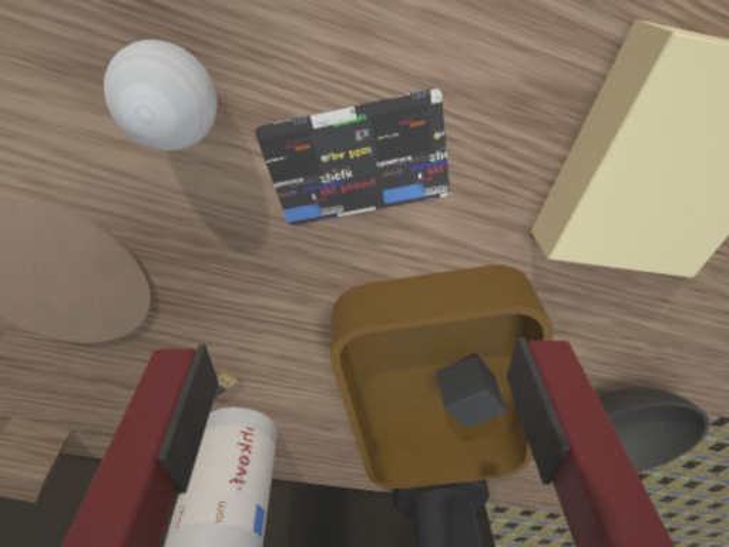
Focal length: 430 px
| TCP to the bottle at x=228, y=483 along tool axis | 7 cm |
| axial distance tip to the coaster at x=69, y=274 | 13 cm |
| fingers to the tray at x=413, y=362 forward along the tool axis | 13 cm |
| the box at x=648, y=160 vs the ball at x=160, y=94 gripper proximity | the ball |
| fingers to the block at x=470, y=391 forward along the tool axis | 10 cm |
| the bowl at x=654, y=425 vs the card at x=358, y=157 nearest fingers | the card |
